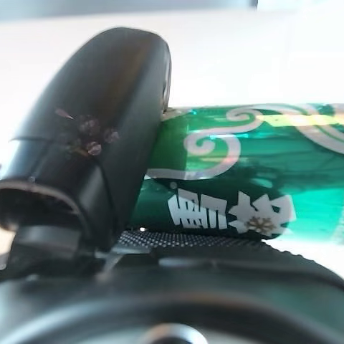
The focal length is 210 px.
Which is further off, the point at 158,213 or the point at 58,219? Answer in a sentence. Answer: In this photo, of the point at 158,213 and the point at 58,219, the more distant one is the point at 158,213.
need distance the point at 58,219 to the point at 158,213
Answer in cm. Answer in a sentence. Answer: The distance from the point at 58,219 to the point at 158,213 is 4cm.
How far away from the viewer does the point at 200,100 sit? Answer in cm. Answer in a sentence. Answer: The point at 200,100 sits 31cm from the camera.
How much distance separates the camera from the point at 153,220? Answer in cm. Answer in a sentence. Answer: The estimated depth of the point at 153,220 from the camera is 8cm.
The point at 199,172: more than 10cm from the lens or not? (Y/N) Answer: N
